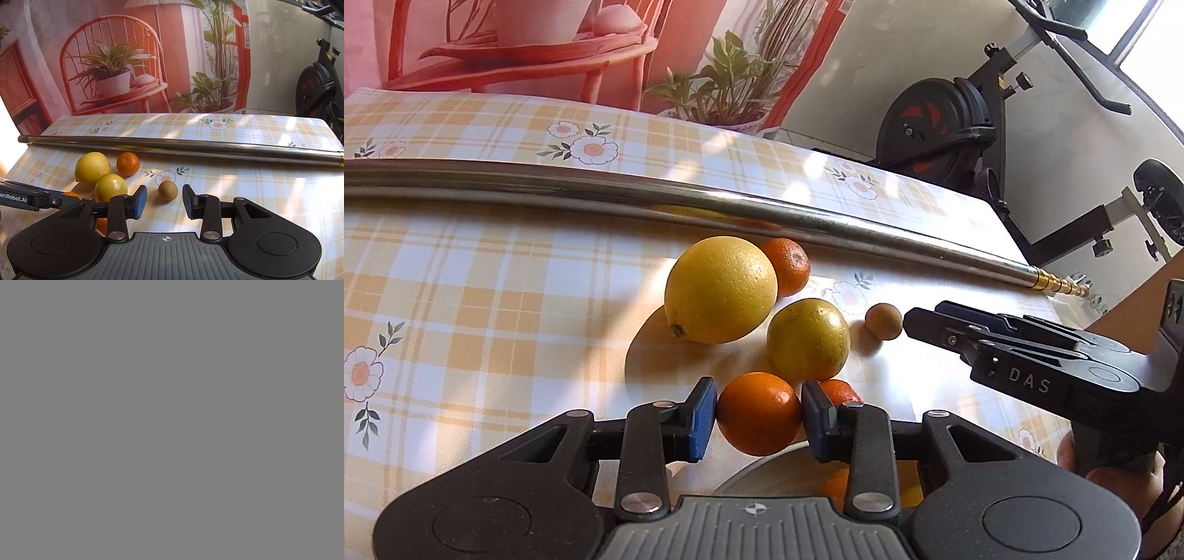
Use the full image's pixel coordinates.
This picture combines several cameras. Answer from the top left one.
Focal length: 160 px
What's the depth of the printed backdrop @ (x=112, y=65) in this frame (centimetres)? Return JSON.
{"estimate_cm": 52.2}

Farther one, pixel (x=105, y=64) or the long metal rod @ (x=180, y=146)? Return JSON.
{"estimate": "pixel (x=105, y=64)"}

Camera distance of pixel (x=57, y=155) (centimetres)? Return JSON.
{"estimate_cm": 33.5}

How far would I have to move to get from the printed backdrop @ (x=112, y=65) to pixel (x=60, y=263) in a straight line (centimetres)? Return JSON.
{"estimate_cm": 62.8}

